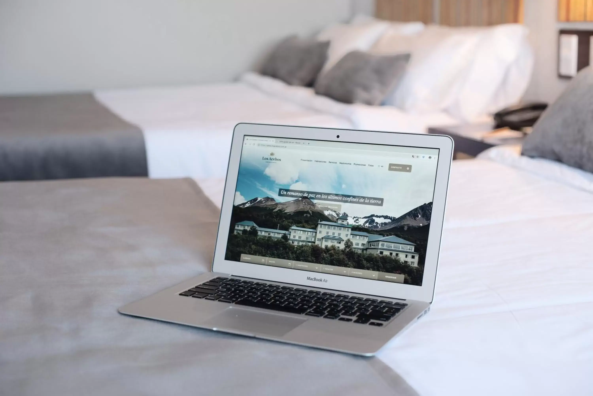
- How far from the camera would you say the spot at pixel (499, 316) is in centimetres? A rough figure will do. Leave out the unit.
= 119
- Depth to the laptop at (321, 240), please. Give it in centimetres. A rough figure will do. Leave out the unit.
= 125
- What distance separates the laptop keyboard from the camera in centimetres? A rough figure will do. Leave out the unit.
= 120
